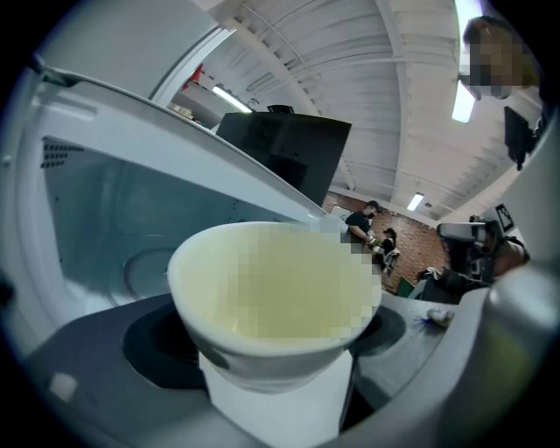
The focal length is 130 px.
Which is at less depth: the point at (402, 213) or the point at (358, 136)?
the point at (358, 136)
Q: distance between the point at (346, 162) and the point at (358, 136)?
118 cm
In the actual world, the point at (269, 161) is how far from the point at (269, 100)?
241 cm
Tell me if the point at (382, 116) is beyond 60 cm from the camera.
yes
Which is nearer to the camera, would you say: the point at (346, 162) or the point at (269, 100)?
the point at (269, 100)
